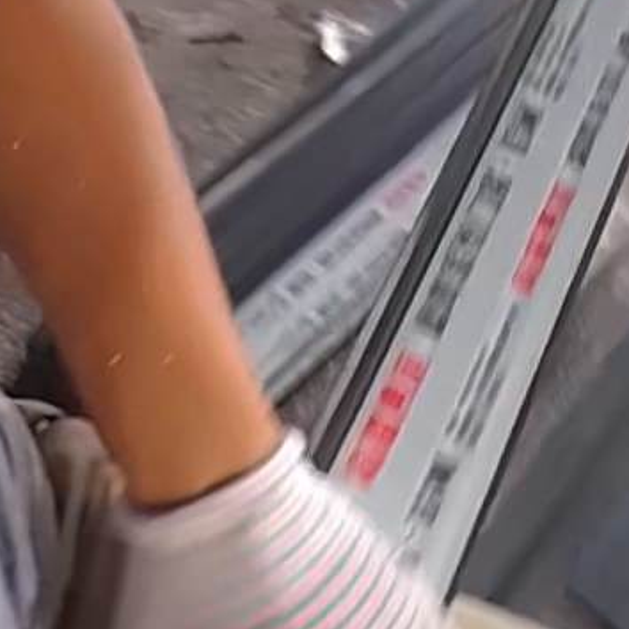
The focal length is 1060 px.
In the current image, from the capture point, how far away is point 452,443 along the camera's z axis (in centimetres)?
44.4

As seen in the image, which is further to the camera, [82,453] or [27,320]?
[27,320]

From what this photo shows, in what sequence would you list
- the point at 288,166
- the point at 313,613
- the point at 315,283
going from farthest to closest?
the point at 288,166, the point at 315,283, the point at 313,613

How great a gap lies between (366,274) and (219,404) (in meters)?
0.616

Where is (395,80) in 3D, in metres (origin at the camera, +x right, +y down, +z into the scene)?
(0.089, -0.259, 1.183)

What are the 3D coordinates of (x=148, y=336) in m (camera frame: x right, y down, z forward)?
(-0.059, 0.008, 0.370)

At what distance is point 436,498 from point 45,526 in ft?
0.599

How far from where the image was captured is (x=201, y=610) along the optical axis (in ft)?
1.179

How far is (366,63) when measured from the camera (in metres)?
1.229

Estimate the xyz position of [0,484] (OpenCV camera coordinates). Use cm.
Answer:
(-14.4, 7.8, 47.7)

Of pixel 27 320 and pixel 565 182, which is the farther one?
pixel 27 320

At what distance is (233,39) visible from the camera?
1302mm

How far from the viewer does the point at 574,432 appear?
38.92 inches

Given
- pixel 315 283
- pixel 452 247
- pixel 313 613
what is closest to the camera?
pixel 313 613

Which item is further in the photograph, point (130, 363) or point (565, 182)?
point (565, 182)

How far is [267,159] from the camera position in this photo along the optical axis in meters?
1.145

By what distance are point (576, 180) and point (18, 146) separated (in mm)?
263

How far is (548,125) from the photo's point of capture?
0.513 metres

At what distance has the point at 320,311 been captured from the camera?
95.5 cm

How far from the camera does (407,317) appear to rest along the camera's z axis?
0.463 m

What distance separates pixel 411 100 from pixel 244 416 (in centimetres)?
84.1

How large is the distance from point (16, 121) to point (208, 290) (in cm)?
9.5

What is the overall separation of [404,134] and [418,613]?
80.1cm
